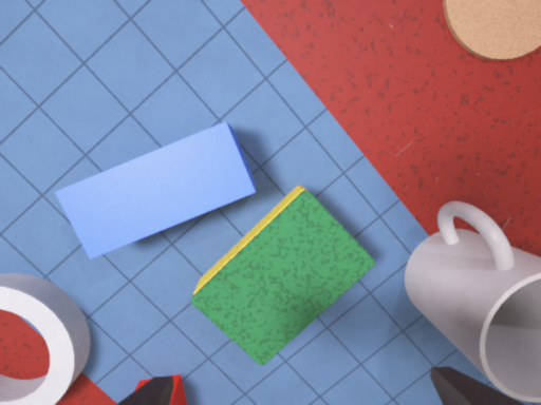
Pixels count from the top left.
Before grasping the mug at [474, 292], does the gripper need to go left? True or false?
false
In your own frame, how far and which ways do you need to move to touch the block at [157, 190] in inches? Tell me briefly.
3 in left, 2 in up and 4 in forward in the hand's frame.
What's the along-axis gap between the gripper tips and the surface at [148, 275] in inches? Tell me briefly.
Approximately 6 in.
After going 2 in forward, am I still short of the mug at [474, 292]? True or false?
true
